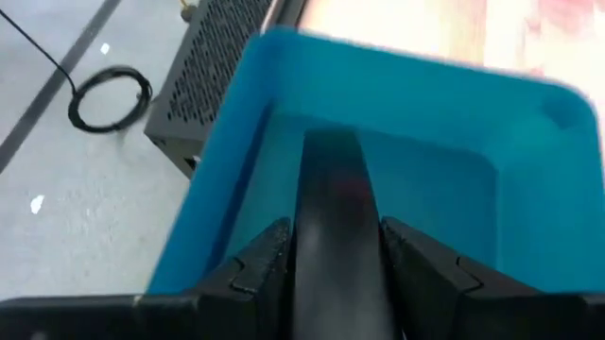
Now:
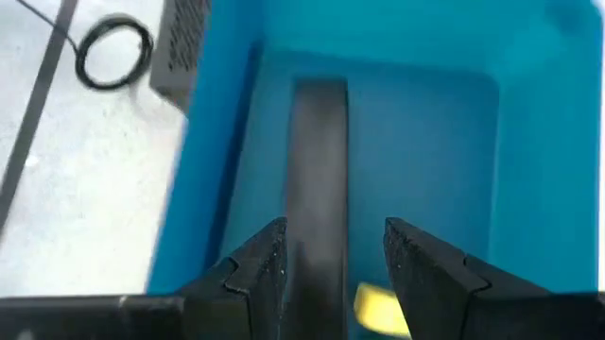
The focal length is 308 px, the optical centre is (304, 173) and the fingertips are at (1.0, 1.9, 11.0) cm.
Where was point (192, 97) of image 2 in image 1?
[209, 138]
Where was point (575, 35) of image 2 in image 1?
[569, 129]
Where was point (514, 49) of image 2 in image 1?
[510, 135]
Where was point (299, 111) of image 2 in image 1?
[314, 154]
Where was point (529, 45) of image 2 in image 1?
[525, 133]
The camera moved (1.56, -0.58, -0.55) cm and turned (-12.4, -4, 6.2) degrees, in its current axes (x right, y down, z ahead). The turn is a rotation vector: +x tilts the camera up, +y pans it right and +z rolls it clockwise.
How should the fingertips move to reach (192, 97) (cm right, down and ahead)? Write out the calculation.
In image 1: (209, 138)
Lens distortion: small
Without the rotation = (209, 138) rotated by (12.4, 4, -6.2) degrees = (221, 79)
Shift in x = 221 - 192 = 29 px
Pixels from centre = 221 - 304 = -83 px
Depth = (focal length * move right - pixels from centre * move ahead) / shift = (308 * 1.56 - (-83) * (-0.55)) / 29 = (480.48 - 45.65) / 29 = 434.83 / 29 = 15.0 cm
Right of the camera = (x - centre x) * depth / focal length = (192 - 304) * 15.0 / 308 = -5.5 cm
Down from the camera = (y - centre y) * depth / focal length = (97 - 173) * 15.0 / 308 = -3.7 cm
Offset = (right, down, depth) - fingertips = (-5.5, -3.7, 15.0) - (1.0, 1.9, 11.0) = (-6.5, -5.6, 4.0) cm
If I closed now, would that point be between the fingertips? no
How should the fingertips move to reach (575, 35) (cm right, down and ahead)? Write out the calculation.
In image 1: (569, 129)
Lens distortion: small
Without the rotation = (569, 129) rotated by (12.4, 4, -6.2) degrees = (619, 17)
Shift in x = 619 - 575 = 44 px
Pixels from centre = 619 - 304 = 315 px
Depth = (focal length * move right - pixels from centre * move ahead) / shift = (308 * 1.56 - 315 * (-0.55)) / 44 = (480.48 - (-173.25)) / 44 = 653.73 / 44 = 14.9 cm
Right of the camera: about 13.3 cm
Down from the camera: about -6.7 cm
Offset = (right, down, depth) - fingertips = (13.3, -6.7, 14.9) - (1.0, 1.9, 11.0) = (12.3, -8.6, 3.9) cm
If I closed now, would that point be between the fingertips? no
